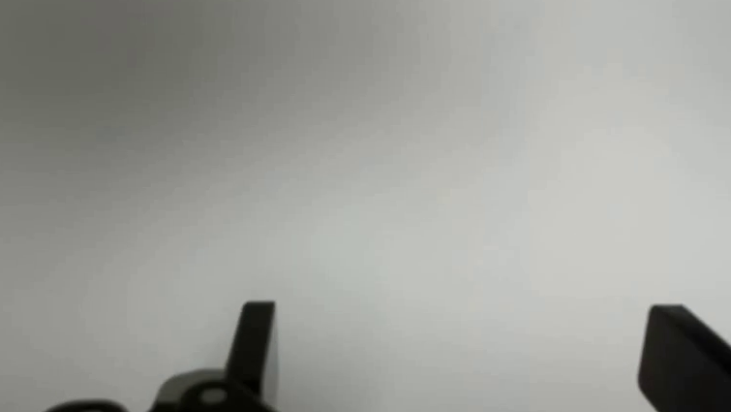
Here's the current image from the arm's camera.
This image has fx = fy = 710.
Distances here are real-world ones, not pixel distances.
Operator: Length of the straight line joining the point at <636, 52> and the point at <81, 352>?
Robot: Straight line: 31.0 cm.
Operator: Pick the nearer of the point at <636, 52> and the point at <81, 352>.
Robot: The point at <81, 352> is in front.
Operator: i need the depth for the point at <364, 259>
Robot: The camera is 34.2 cm from the point at <364, 259>.
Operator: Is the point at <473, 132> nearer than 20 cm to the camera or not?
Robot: no
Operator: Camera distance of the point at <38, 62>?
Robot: Approximately 29.9 cm.
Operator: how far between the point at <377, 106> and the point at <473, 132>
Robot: Looks like 5.1 cm.
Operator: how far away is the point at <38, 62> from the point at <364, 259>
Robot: Approximately 16.9 cm.
